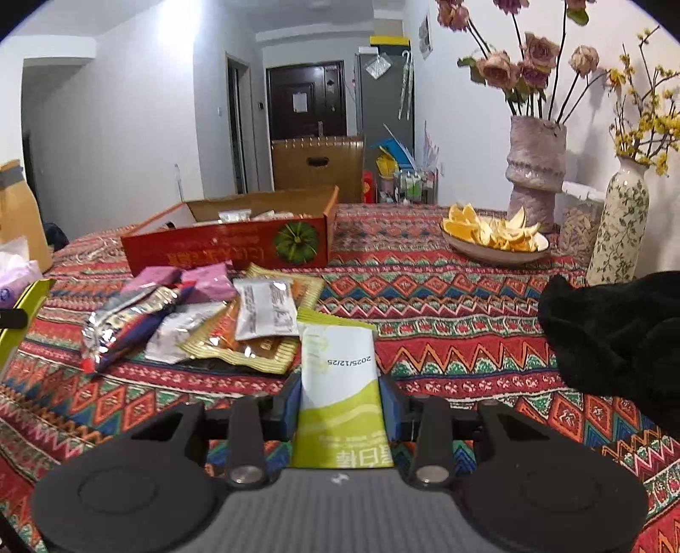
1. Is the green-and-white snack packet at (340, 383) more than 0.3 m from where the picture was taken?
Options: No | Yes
No
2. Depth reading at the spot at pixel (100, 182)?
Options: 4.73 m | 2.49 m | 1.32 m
2.49 m
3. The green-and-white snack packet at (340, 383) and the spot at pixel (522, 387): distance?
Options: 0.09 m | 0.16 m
0.16 m
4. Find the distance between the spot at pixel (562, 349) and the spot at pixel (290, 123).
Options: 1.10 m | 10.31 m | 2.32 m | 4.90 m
4.90 m
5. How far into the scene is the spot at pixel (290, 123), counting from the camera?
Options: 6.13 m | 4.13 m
4.13 m
